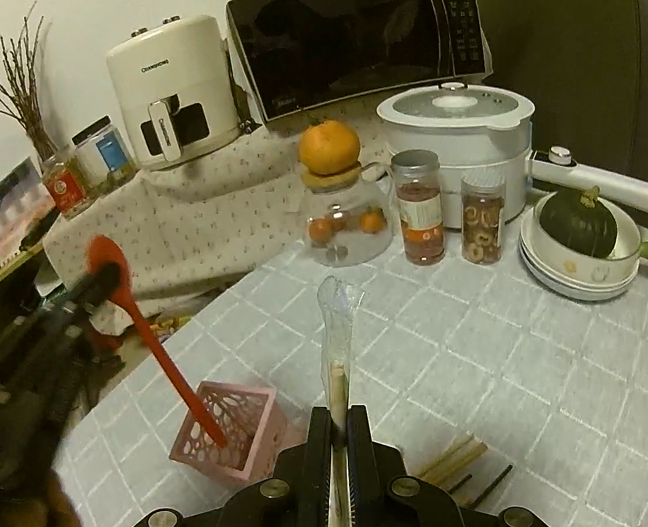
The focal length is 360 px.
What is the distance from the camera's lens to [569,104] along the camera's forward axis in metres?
0.598

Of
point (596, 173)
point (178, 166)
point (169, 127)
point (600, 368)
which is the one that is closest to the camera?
point (600, 368)

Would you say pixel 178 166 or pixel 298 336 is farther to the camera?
pixel 178 166

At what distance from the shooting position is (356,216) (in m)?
0.501

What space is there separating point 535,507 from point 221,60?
0.838 m

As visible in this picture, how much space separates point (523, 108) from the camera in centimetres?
42.2

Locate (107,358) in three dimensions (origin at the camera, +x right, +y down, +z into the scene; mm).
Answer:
(-615, 242, 866)

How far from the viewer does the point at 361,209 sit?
1.641 feet

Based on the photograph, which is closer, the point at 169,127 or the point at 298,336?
the point at 298,336

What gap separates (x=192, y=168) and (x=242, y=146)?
10.6 cm

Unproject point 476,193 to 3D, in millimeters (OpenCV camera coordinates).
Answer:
(182, -90, 409)

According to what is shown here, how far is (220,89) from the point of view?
25.25 inches

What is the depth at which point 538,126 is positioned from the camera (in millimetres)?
726

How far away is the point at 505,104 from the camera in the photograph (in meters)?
0.450

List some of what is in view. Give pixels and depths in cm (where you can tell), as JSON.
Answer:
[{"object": "red spoon", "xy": [162, 349]}, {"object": "glass jar", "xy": [348, 228]}, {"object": "pink holder", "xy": [251, 440]}, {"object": "orange", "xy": [330, 146], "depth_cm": 44.8}, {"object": "dark green squash", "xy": [577, 222], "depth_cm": 33.6}, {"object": "clear plastic sleeve", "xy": [337, 346]}]

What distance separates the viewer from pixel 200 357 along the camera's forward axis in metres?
0.453

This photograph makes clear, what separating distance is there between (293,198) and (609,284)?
59.3 centimetres

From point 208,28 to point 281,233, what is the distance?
46.5 cm
